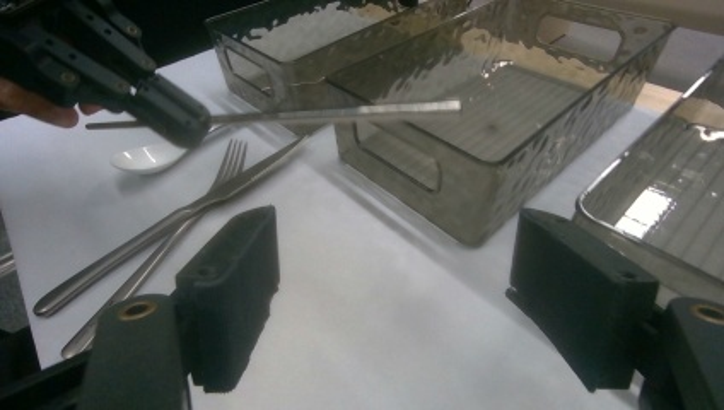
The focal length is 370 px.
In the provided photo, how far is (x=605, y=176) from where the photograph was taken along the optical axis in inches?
7.30

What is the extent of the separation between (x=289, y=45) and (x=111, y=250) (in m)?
0.315

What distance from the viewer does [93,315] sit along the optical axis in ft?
0.781

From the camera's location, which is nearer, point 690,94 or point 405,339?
point 405,339

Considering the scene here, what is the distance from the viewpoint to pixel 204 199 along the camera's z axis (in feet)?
0.966

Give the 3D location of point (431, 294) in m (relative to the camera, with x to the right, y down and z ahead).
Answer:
(0.044, 0.056, 0.233)

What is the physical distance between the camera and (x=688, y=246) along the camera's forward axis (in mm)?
243

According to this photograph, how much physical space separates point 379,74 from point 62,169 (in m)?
0.309

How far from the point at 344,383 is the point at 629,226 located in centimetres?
22.0

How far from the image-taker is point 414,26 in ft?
1.249

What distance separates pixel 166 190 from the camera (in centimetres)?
31.8

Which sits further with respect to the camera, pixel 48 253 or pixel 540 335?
pixel 48 253

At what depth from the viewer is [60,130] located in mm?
392

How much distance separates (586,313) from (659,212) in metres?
0.256

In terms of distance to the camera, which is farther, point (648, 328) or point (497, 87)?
point (497, 87)

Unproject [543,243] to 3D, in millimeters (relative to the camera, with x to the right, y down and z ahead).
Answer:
(42, 9, 86)

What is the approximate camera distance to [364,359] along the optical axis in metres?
0.207
